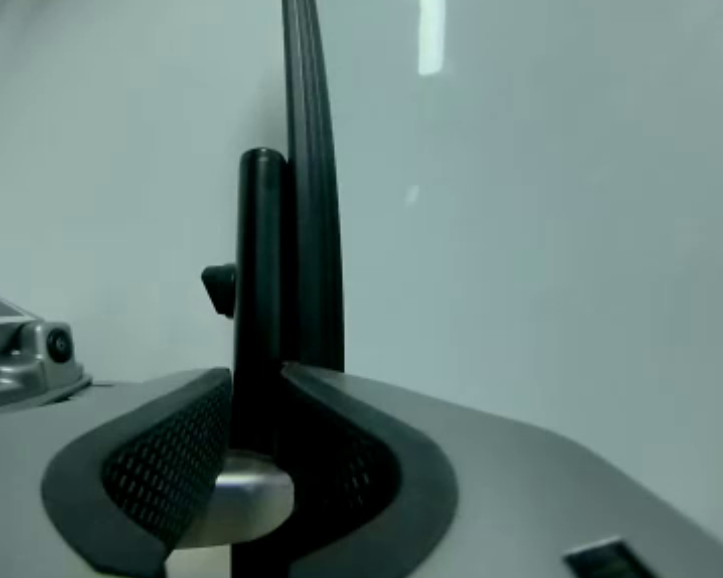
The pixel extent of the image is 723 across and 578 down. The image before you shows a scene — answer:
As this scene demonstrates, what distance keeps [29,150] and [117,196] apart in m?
0.384

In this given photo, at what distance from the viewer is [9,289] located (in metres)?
0.378

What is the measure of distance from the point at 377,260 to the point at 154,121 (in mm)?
466

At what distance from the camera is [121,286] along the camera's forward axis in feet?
1.297

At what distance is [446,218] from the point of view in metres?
0.413

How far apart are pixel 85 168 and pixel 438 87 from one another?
0.667 m

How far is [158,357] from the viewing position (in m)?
0.394

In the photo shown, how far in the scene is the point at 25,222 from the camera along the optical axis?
38.4 cm

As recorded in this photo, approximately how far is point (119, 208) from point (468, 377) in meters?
0.594

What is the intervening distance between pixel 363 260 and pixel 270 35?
447 mm

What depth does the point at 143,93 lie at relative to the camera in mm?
407

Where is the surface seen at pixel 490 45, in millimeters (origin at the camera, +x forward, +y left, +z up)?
(429, -251, 387)

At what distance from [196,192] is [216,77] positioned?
231 mm

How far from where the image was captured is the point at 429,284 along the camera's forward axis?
40.9 cm

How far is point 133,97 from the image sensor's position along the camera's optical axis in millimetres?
405

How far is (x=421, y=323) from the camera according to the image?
0.408 m

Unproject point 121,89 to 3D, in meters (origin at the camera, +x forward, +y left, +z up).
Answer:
(0.405, 0.476, 0.403)

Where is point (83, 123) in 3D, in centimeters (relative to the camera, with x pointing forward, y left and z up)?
(39.8, 57.2, 33.2)
